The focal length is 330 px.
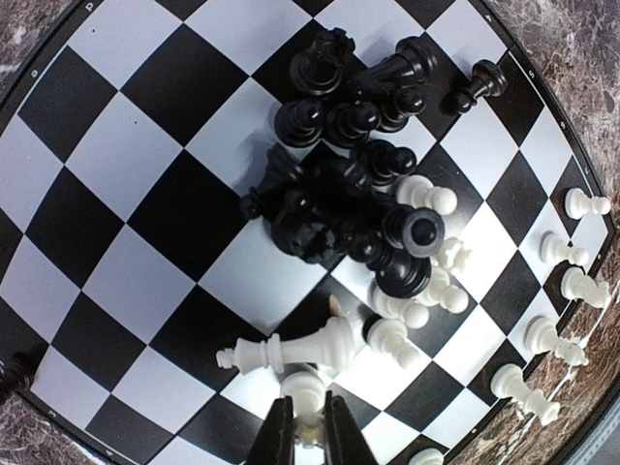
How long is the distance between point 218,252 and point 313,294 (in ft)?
0.117

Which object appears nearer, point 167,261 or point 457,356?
point 167,261

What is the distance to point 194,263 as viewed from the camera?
4.19 inches

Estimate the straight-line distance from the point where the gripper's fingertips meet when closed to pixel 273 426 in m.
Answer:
0.022

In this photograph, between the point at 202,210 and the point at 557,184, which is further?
the point at 557,184

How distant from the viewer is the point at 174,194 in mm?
102

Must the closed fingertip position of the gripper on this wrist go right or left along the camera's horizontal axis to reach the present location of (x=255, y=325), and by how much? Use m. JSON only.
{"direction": "left", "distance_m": 0.019}

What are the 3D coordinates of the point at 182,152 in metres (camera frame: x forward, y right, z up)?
(0.100, -0.038, 0.026)

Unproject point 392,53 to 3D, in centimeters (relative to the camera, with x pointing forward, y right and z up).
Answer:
(10.6, 3.3, 6.5)

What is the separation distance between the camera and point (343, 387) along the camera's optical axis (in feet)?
0.406

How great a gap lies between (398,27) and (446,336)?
0.126 meters

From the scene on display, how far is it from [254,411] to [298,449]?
32mm

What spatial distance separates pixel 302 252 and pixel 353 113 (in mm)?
41

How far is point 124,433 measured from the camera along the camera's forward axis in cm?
11.3

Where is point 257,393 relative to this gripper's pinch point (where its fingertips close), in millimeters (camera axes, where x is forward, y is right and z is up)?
(26, -20, -8)

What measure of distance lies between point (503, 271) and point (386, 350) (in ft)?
0.218

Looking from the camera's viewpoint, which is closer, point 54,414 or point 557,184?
point 54,414

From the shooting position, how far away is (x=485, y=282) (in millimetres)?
128

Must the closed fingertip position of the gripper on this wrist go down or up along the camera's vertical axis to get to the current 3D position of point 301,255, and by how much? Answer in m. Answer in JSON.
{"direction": "up", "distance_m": 0.048}

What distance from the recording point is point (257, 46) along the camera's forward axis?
0.098 metres

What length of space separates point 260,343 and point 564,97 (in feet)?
0.683

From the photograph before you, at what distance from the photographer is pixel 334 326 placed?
10.4cm

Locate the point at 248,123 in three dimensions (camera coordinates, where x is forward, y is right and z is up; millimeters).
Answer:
(102, -17, 35)

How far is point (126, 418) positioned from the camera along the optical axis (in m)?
0.111

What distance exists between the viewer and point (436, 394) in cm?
13.4
